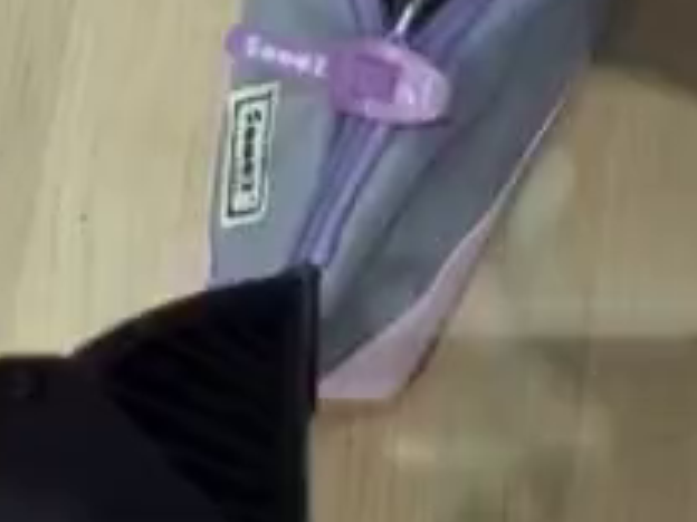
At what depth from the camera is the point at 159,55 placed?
1.329ft

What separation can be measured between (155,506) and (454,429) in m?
0.26

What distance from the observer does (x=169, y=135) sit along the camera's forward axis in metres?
0.40

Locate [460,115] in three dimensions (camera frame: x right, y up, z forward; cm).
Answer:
(2.8, 3.7, 30.9)

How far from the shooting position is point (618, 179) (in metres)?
0.38

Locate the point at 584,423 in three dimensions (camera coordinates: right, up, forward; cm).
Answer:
(7.1, -4.9, 37.1)

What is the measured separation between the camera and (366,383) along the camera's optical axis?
36.6 cm

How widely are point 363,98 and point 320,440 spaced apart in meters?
0.13

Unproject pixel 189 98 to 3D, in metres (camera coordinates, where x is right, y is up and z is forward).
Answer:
(-0.053, 0.054, 0.402)

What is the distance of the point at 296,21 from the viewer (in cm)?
31.8

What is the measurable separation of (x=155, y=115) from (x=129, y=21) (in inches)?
1.36

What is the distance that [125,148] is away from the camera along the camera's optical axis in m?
0.40

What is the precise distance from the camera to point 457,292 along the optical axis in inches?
14.75

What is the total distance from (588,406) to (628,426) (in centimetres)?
1.3

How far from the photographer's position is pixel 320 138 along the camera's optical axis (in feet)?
1.00

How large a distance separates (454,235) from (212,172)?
0.09m

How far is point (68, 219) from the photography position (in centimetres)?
40.0

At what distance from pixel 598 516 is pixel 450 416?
5.2cm
